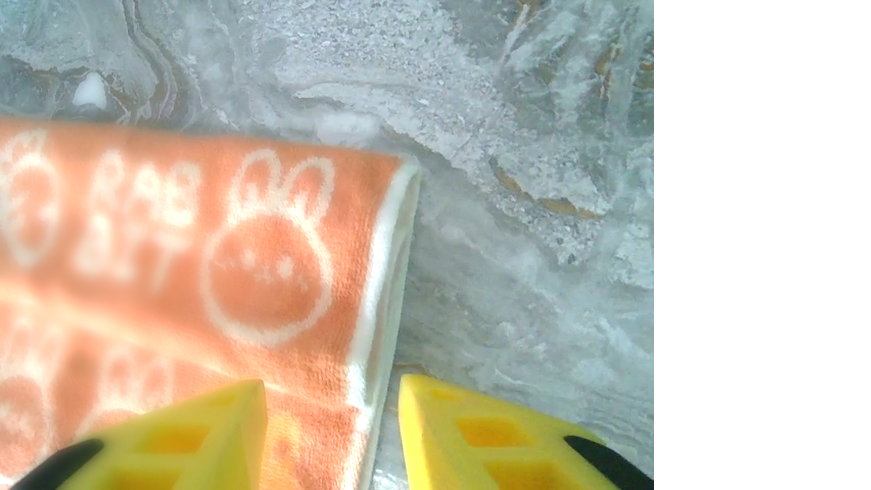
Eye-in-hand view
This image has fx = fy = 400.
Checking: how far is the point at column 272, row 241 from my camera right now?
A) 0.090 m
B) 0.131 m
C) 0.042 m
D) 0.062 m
B) 0.131 m
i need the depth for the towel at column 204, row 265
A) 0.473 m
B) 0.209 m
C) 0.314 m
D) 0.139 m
D) 0.139 m
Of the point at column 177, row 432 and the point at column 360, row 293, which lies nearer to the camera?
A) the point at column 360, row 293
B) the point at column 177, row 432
B) the point at column 177, row 432
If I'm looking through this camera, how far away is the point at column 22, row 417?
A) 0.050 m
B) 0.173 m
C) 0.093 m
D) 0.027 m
B) 0.173 m
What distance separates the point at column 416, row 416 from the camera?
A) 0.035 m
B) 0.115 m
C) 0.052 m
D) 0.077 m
D) 0.077 m
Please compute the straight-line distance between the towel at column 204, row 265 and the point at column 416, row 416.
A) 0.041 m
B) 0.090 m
B) 0.090 m
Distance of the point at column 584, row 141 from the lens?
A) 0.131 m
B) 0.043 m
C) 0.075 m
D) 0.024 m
A) 0.131 m
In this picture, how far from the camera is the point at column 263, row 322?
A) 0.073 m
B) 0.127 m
B) 0.127 m
